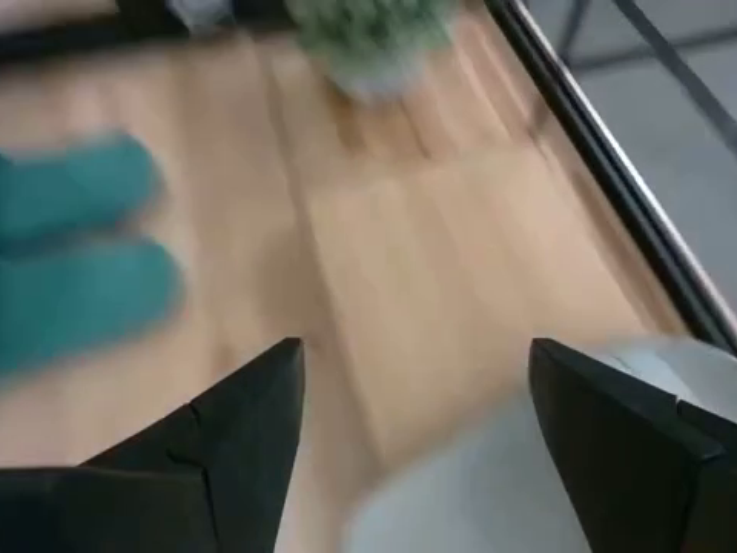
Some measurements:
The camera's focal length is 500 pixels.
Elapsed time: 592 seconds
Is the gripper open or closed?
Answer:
The gripper is open, with a wide gap between its two jaws.
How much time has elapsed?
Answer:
The elapsed time is 592 seconds.
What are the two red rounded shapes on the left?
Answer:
The two rounded shapes on the left are teal, not red, and it's unclear exactly what they are.
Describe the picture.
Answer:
A blurry wrist-camera view shows two black gripper jaws over a light wooden surface, with two teal rounded shapes on the left, a green plant at the top and a smooth whitish object at the lower right.
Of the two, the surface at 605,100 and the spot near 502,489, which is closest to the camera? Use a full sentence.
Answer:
Of the spot near 502,489 and the surface at 605,100, the one nearer the lens is the spot near 502,489.
